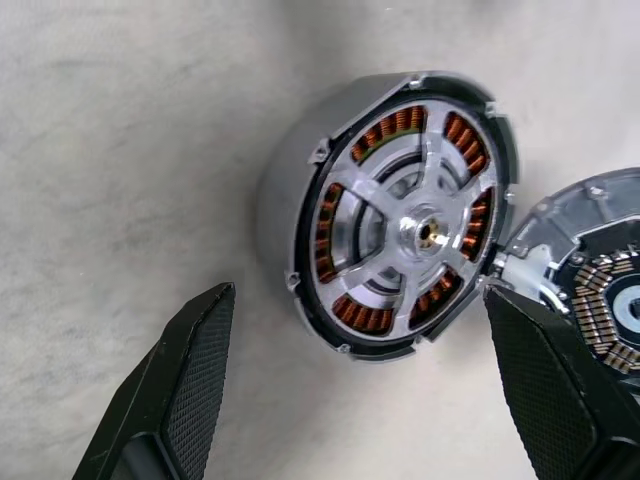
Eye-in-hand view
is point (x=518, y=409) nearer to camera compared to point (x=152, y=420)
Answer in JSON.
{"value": false}
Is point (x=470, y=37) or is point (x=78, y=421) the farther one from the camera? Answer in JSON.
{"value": "point (x=470, y=37)"}
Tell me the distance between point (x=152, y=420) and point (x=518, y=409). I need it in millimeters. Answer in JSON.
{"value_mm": 73}
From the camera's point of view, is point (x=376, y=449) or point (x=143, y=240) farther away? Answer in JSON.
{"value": "point (x=376, y=449)"}
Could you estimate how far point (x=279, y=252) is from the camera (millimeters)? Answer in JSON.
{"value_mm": 102}
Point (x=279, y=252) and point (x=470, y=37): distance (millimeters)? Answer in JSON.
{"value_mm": 107}
